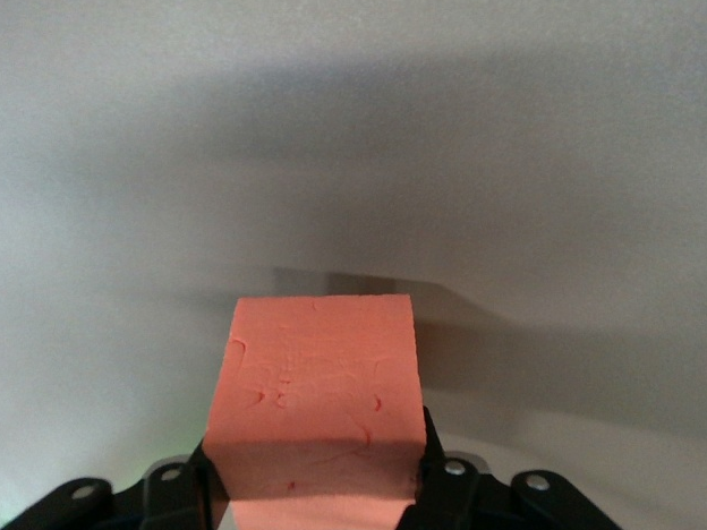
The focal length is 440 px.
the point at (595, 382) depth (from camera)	164 millimetres
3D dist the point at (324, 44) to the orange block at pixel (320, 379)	115 millimetres
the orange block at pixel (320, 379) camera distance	143 millimetres
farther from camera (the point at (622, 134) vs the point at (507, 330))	the point at (507, 330)
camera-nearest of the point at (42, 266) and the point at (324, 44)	the point at (324, 44)
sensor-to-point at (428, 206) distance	163 millimetres
